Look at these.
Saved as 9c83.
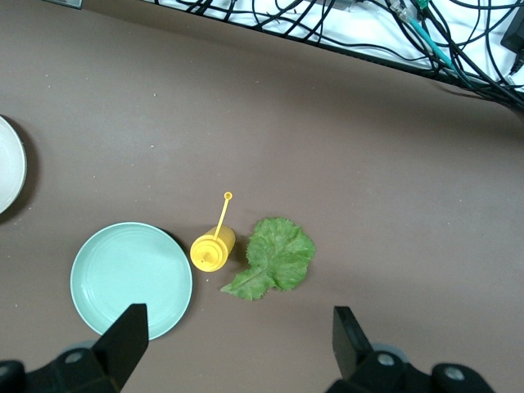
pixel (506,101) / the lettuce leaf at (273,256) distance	48.7 centimeters
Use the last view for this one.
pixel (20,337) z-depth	53.6 centimeters
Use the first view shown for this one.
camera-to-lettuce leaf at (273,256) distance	52.8 centimeters
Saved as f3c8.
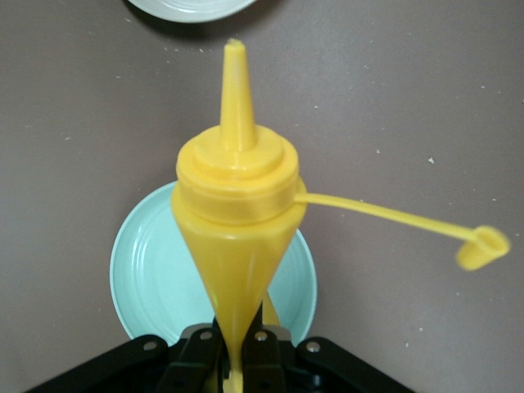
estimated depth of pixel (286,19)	28.8 centimeters
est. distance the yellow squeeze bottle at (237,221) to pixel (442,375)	30.1 centimeters
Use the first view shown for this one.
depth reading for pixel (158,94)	54.3 centimeters
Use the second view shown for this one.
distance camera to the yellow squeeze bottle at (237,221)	9.9 centimeters
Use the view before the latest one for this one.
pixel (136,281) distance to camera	53.0 centimeters
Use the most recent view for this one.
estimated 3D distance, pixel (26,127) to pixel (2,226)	11.5 centimeters
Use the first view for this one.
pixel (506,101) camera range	54.9 centimeters
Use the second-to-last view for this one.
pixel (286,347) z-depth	54.1 centimeters
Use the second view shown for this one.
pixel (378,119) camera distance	28.2 centimeters
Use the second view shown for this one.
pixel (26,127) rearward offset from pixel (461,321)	5.3 centimeters
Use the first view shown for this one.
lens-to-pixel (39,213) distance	53.9 centimeters
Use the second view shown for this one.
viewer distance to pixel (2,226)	35.1 centimeters
